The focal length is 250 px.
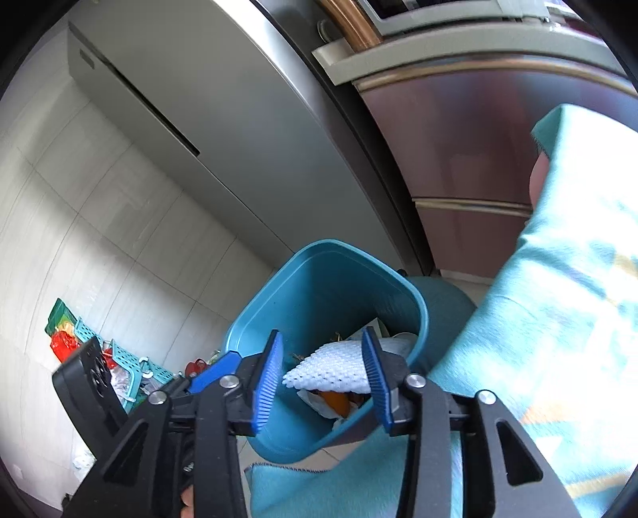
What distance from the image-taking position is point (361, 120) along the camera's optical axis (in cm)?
44.8

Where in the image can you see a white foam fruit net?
(330, 372)

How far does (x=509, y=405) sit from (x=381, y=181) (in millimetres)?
559

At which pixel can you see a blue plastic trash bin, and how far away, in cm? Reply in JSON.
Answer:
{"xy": [330, 287], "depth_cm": 33.7}

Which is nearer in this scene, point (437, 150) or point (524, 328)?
point (524, 328)

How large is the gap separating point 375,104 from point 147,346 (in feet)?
4.29

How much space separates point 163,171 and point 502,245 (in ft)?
4.34

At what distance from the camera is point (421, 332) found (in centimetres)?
16.8

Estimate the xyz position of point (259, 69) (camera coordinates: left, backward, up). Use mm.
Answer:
(110, -312, 371)

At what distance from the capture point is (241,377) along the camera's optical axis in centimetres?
8.5

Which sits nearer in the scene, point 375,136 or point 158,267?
point 375,136

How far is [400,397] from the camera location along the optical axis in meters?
0.07

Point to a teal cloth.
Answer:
(558, 318)

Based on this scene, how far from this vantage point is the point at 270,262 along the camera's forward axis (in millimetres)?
1342

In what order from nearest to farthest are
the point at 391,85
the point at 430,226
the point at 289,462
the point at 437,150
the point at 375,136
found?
the point at 289,462
the point at 391,85
the point at 437,150
the point at 375,136
the point at 430,226

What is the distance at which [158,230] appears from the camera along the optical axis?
95.5 cm

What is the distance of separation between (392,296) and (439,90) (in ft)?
1.20

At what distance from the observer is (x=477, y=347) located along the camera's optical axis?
97 millimetres

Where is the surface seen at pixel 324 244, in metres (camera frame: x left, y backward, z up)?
(-0.004, -0.282, 0.037)

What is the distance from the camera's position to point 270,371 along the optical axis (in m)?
0.09
